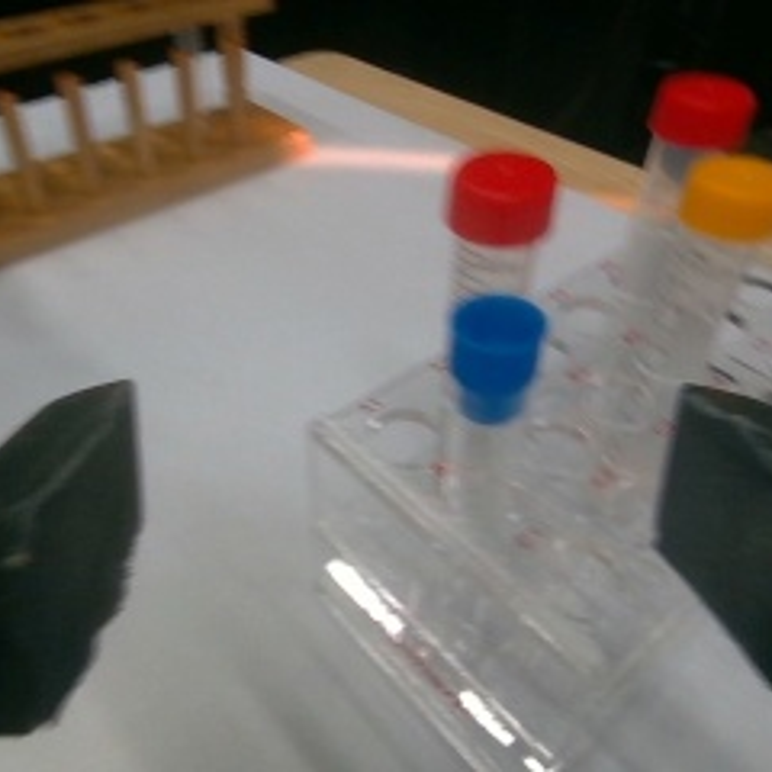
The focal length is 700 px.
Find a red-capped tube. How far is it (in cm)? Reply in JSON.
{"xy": [503, 201], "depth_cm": 12.8}
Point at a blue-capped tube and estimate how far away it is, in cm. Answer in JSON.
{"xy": [493, 365], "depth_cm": 11.4}
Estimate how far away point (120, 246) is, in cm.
34.9
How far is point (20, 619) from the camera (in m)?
0.07
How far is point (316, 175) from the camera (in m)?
0.41
